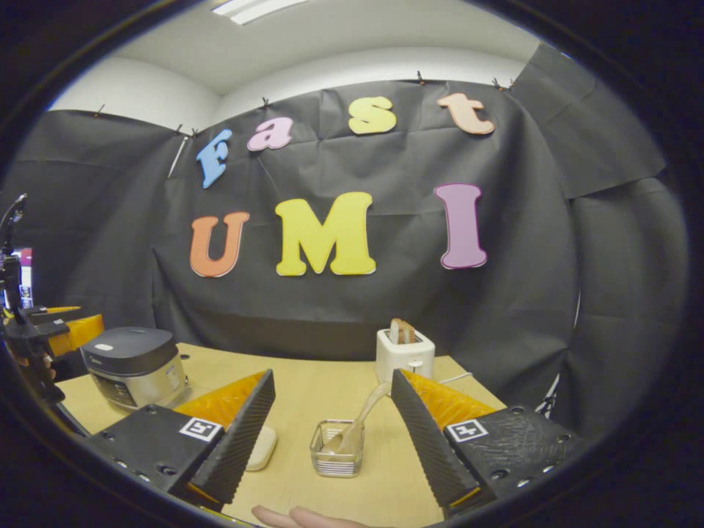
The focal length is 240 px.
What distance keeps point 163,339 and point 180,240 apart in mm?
808

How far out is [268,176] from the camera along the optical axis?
2.902 feet

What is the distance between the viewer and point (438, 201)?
2.365 ft

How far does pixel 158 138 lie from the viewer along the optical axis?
3.168ft

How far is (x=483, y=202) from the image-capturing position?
0.676 m

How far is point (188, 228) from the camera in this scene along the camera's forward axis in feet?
3.259

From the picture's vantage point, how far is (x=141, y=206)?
0.925 metres

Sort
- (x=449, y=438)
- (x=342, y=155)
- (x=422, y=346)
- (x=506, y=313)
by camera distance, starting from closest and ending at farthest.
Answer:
(x=449, y=438) < (x=422, y=346) < (x=506, y=313) < (x=342, y=155)

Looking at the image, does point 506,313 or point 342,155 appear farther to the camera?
point 342,155

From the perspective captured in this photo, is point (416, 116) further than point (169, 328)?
No

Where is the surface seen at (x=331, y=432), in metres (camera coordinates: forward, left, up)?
(0.316, 0.028, -0.324)

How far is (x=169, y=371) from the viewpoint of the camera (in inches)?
13.60

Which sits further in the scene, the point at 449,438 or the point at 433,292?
the point at 433,292

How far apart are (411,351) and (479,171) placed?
0.669m

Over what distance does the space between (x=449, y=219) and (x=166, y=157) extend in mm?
1630

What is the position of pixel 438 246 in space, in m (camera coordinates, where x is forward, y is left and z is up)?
(0.715, -0.270, 0.065)

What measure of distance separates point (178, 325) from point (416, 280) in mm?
1109

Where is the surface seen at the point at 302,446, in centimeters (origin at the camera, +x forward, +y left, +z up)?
(31.9, 8.5, -38.8)

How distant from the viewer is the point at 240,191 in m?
0.924

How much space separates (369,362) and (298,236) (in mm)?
562

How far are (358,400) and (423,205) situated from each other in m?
0.674

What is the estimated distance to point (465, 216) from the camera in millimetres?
694

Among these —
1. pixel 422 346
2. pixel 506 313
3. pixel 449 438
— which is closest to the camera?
pixel 449 438
